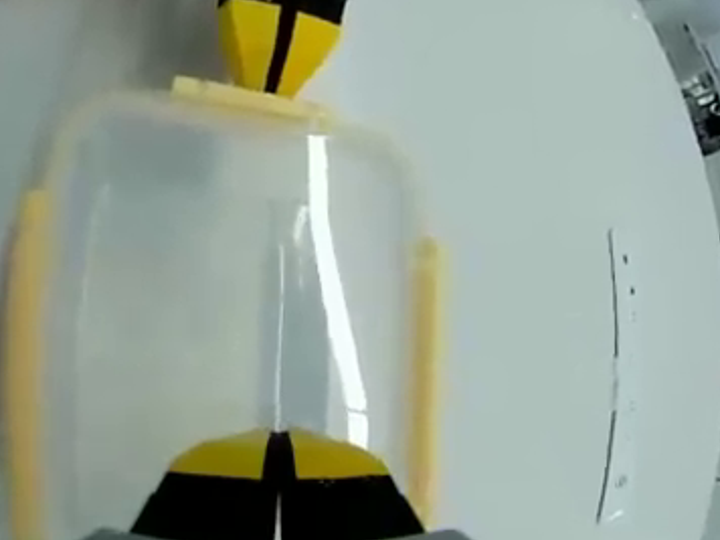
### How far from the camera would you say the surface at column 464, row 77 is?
31.7 cm.

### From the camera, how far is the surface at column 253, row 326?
20.5 cm.

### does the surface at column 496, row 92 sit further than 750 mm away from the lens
No.

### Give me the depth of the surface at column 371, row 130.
26.0 cm.

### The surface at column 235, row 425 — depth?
19.3 cm.

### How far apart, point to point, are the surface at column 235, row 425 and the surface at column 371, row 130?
19.0 cm.

